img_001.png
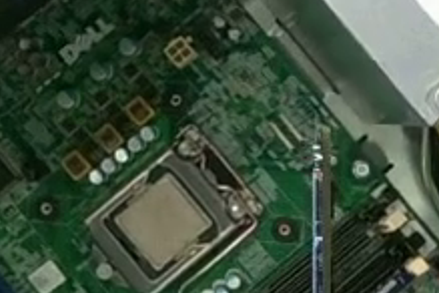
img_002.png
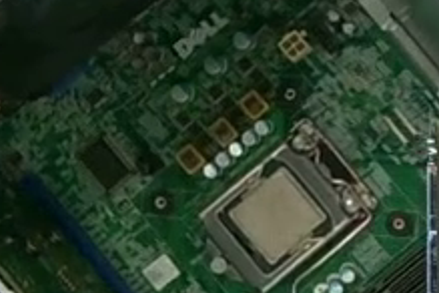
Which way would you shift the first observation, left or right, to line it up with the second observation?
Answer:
right
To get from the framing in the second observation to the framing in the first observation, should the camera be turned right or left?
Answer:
right
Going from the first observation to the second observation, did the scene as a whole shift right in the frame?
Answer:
yes
